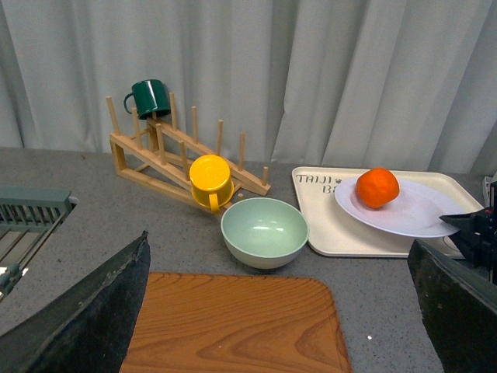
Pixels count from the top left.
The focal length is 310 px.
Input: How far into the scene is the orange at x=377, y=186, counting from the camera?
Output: 22.4 in or so.
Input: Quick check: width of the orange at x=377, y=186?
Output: 2.9 in, roughly.
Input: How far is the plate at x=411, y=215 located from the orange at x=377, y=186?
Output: About 4.5 in.
